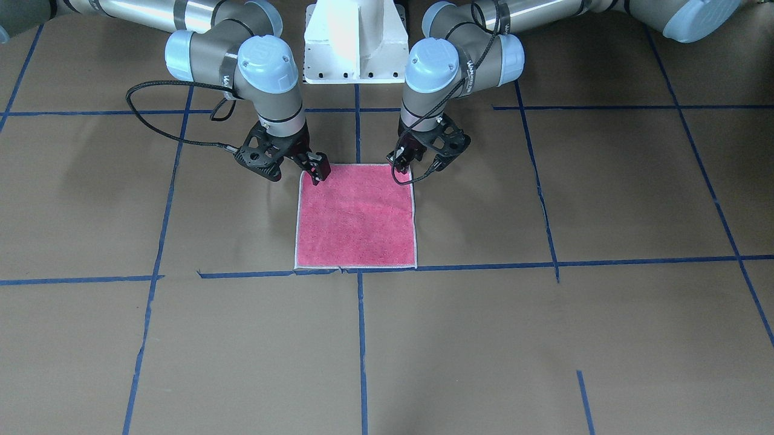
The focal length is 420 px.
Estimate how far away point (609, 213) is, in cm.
91.6
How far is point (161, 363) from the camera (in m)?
0.749
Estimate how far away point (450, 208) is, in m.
0.896
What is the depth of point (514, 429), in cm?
72.8
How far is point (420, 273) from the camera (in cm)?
83.3
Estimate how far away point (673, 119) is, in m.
1.026
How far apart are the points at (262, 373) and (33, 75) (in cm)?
90.4
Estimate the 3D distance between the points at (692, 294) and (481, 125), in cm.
56.2
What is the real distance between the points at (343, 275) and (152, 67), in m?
0.704
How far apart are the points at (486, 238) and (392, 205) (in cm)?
20.9
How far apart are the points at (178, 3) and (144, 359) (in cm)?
61.6
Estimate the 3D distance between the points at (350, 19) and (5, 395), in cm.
96.6
